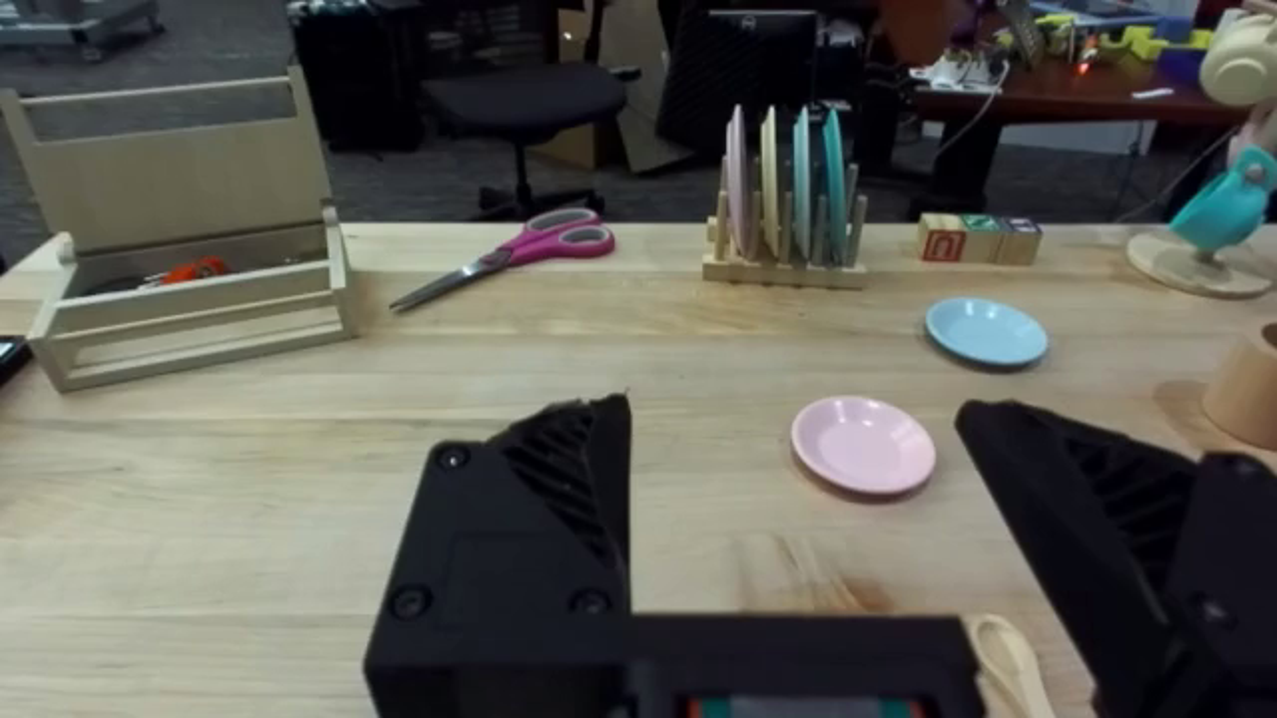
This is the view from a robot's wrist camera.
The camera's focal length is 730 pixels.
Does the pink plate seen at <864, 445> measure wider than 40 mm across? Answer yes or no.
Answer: yes
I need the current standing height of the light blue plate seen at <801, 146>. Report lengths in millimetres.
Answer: about 118 mm
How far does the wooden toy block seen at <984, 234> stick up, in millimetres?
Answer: about 30 mm
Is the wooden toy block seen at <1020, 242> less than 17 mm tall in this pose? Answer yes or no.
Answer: no
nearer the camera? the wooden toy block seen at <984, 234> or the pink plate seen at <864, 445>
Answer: the pink plate
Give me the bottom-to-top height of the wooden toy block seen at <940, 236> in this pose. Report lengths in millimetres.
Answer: about 30 mm
